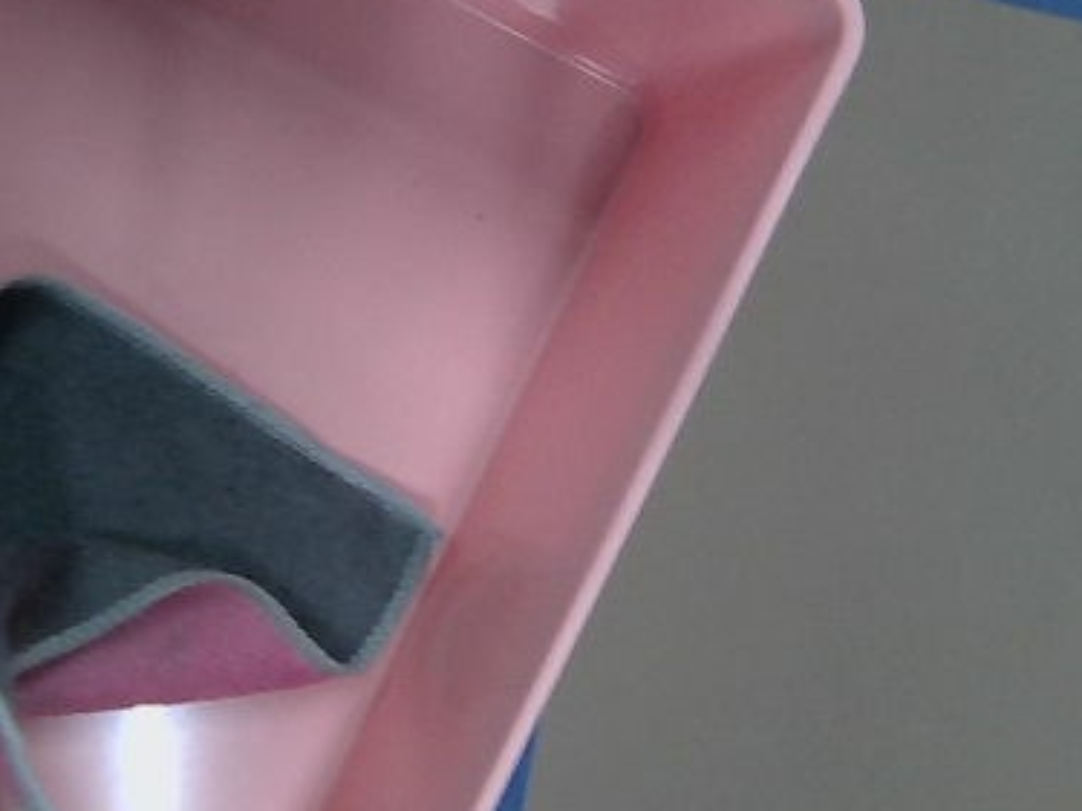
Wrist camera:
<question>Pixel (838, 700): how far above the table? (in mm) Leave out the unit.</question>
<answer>0</answer>
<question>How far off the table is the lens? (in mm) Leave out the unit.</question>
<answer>379</answer>
